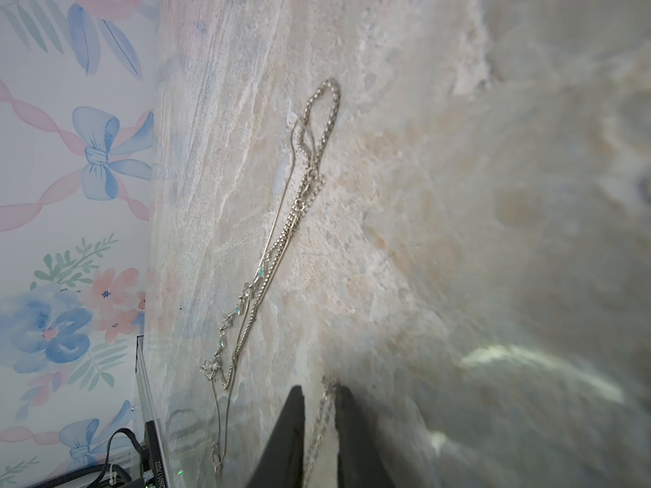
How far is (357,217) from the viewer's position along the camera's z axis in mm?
95

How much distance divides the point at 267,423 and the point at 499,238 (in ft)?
0.448

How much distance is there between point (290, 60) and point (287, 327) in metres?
0.118

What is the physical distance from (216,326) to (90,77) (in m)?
0.505

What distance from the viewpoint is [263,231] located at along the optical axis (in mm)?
148

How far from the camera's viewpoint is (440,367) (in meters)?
0.072

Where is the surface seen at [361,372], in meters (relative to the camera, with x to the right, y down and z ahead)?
(0.012, 0.041, 0.093)

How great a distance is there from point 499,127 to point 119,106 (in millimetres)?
615

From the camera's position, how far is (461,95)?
69 millimetres

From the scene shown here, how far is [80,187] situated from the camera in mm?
470

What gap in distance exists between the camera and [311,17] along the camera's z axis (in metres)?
0.118

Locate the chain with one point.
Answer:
[322,406]

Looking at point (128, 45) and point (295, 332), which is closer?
point (295, 332)

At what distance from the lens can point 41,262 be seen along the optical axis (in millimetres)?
455

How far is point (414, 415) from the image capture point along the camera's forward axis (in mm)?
77

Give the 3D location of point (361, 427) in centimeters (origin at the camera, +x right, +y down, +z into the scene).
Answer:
(1.0, 4.6, 7.3)

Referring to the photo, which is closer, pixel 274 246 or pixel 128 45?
pixel 274 246

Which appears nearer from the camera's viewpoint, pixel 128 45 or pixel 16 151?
pixel 16 151
